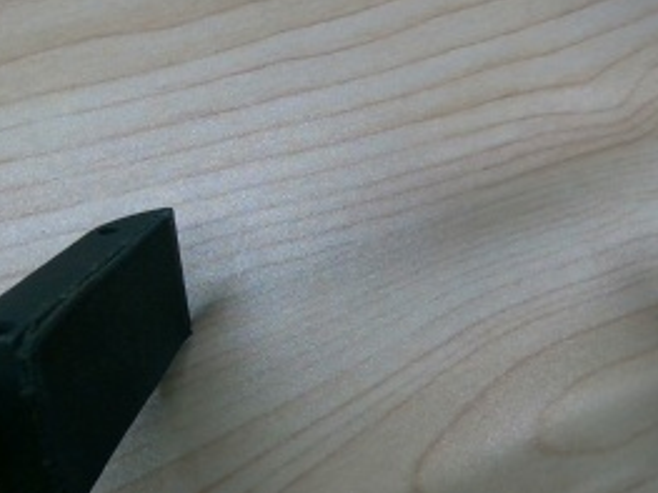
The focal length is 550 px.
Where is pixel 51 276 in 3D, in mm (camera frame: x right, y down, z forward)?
(-33, 4, 70)

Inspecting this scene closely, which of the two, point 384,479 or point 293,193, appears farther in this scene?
point 293,193

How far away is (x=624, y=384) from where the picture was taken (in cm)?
8.9

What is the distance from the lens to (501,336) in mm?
95

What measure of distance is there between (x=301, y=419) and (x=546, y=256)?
0.054m

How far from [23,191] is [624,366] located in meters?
0.120

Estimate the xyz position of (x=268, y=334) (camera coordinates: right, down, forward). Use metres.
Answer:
(-0.010, 0.016, 0.100)

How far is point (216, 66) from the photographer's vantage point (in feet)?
0.408

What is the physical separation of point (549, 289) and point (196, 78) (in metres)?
0.087

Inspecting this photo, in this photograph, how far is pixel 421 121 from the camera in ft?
0.373

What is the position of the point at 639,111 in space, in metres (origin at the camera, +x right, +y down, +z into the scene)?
(0.067, -0.029, 0.109)

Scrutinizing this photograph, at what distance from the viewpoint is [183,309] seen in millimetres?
96

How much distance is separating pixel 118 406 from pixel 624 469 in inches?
3.04

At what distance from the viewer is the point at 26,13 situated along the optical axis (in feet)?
0.444

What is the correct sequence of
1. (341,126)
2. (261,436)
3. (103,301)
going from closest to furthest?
1. (103,301)
2. (261,436)
3. (341,126)

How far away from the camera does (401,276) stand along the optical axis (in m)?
0.101

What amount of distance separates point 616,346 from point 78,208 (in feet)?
0.346

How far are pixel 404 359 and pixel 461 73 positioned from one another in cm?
6.4

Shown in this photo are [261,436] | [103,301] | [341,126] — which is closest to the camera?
[103,301]

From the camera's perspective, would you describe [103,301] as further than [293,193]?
No

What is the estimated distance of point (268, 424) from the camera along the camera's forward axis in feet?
0.308

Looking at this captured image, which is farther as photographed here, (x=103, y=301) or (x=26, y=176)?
(x=26, y=176)

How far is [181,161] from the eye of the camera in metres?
0.115
